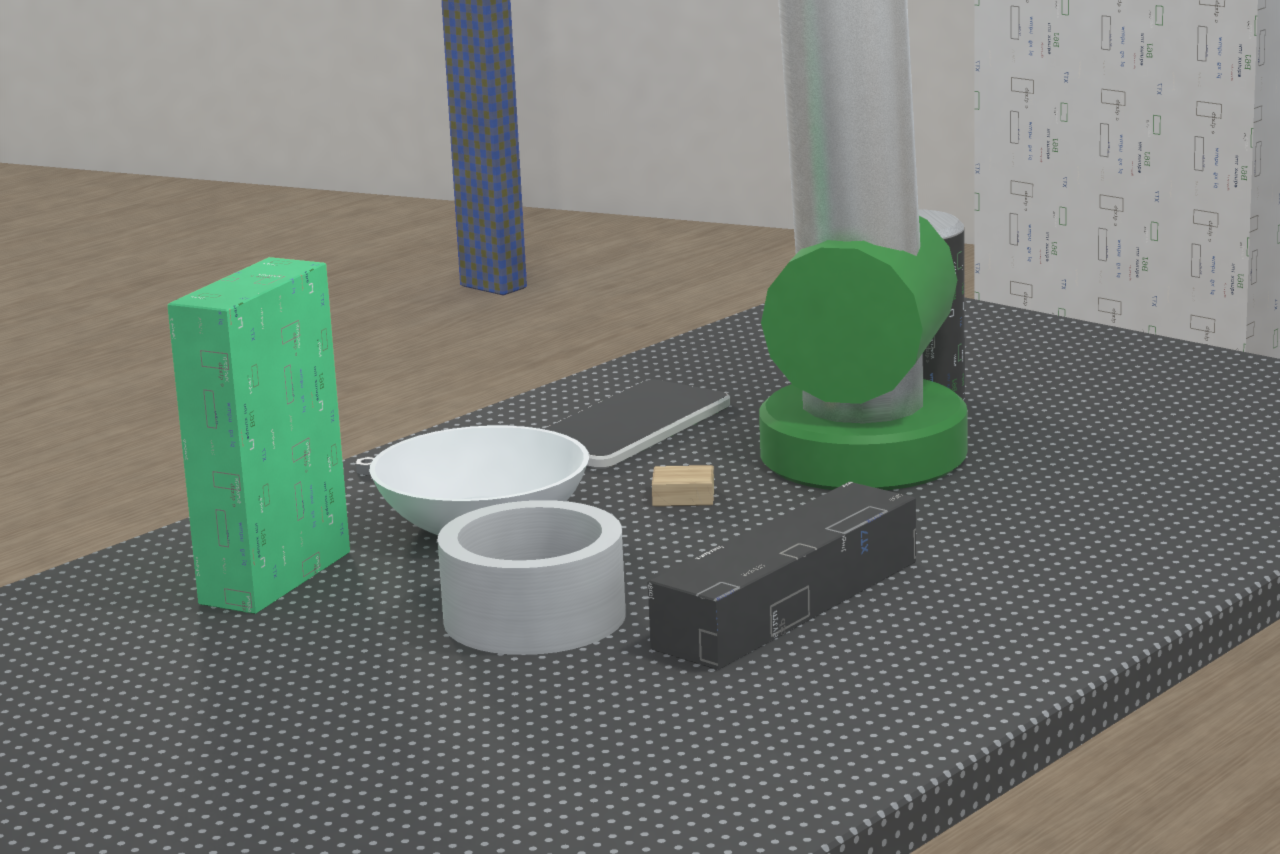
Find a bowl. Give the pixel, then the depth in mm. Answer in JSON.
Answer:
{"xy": [476, 471], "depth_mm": 1581}

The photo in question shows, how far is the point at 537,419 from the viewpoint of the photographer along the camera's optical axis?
5.620 ft

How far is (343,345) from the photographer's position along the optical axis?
454.5cm

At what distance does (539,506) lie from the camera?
4.685 ft

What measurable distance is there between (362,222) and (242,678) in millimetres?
4036

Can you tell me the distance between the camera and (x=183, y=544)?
1.529 meters

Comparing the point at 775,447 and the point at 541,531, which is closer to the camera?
the point at 541,531

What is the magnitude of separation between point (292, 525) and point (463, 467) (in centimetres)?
16.0

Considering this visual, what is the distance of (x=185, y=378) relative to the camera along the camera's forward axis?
4.582 ft

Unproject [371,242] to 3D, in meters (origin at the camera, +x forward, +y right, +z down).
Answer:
(5.183, -0.525, -0.361)

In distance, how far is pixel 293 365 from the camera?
1.432m

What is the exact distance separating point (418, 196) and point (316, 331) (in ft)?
13.418

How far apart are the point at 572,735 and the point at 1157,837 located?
5.365 ft

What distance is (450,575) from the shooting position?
4.499 feet

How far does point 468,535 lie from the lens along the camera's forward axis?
1.410 m

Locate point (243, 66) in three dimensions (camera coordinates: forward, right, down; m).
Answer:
(5.598, -0.837, -0.761)

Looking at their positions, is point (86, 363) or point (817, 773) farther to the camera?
point (86, 363)

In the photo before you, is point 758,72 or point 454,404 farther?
point 758,72
